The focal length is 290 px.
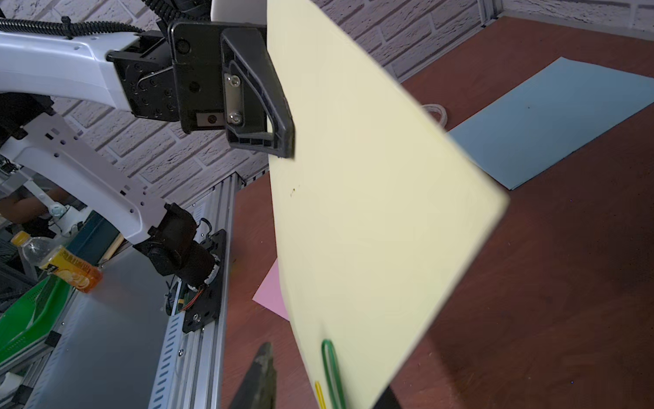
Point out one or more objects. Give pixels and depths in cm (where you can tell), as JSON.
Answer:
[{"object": "green paperclip", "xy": [334, 381]}, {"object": "light blue document", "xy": [558, 115], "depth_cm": 39.3}]

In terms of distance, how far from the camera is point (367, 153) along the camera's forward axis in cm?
6.1

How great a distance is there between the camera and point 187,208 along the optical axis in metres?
0.777

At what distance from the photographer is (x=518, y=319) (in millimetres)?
279

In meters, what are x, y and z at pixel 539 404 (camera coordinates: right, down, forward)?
(0.163, 0.143, 0.240)

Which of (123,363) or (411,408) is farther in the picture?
(123,363)

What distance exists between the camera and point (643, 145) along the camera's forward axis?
0.320m

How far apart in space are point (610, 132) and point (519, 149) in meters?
0.086

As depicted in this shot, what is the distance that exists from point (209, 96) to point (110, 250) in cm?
91.0

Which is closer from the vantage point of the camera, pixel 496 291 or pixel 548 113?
pixel 496 291

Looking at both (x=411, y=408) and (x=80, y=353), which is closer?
(x=411, y=408)

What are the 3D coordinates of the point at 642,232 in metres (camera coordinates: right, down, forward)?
(0.280, 0.023, 0.275)

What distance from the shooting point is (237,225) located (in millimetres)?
615

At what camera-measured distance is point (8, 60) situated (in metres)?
0.255

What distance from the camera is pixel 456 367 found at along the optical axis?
11.01 inches

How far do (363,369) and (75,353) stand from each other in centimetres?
80.3

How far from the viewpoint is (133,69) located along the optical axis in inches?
8.75

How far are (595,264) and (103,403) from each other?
0.689 m
